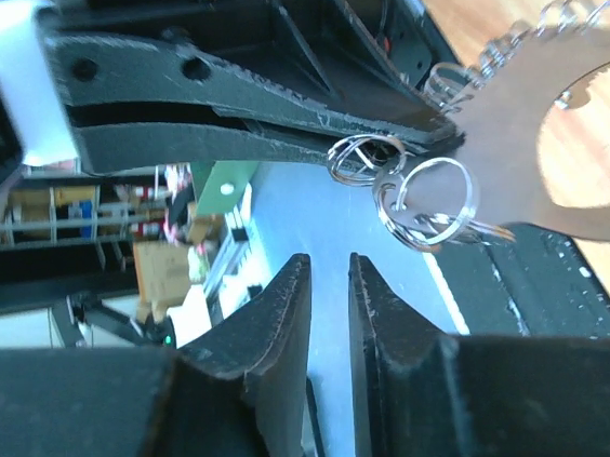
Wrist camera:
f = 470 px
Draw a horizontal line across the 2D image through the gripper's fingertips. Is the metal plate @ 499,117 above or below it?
The metal plate @ 499,117 appears above the gripper's fingertips in the 2D image.

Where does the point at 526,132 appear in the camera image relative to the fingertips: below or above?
The point at 526,132 appears above the fingertips in the camera image.

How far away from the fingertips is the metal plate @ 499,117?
Measured at the fingertips, my distance to the metal plate @ 499,117 is 7.7 cm.

